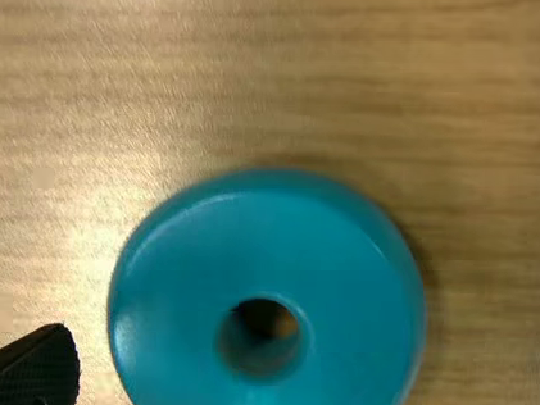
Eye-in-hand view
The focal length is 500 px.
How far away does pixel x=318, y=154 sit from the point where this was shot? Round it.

About 11 cm

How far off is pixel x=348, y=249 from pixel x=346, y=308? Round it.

About 1 cm

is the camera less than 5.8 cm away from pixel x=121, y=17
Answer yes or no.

No

